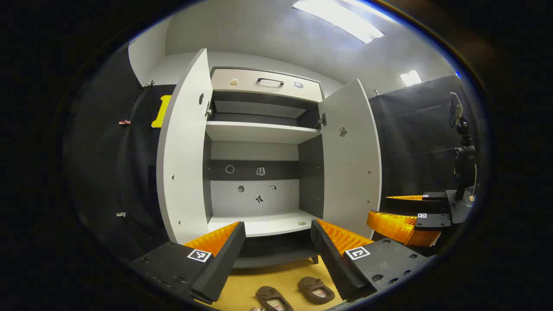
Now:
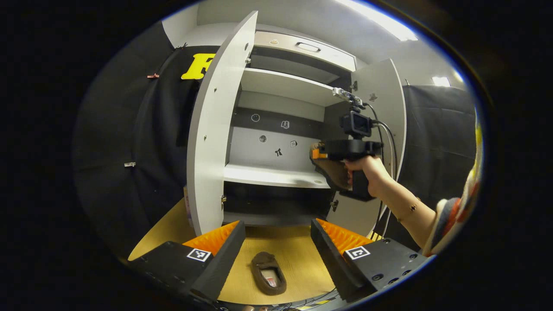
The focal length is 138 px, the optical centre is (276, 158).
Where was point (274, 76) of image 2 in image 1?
[238, 126]
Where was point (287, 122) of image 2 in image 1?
[262, 169]
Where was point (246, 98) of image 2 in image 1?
[217, 149]
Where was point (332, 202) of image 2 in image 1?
hidden
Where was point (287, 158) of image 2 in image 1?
[268, 203]
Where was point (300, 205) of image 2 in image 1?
[292, 246]
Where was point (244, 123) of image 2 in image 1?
[219, 176]
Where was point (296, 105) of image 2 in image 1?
[268, 148]
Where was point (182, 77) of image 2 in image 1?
[152, 125]
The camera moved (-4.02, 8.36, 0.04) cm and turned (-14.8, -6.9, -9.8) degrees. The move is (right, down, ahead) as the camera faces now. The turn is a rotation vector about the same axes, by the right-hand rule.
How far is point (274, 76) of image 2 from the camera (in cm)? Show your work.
In image 1: (238, 126)
Lens distortion: too large to triangulate
Depth by eye: about 44.1 cm
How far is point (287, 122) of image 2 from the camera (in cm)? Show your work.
In image 1: (262, 169)
Lens distortion: too large to triangulate
Depth by eye: about 72.2 cm
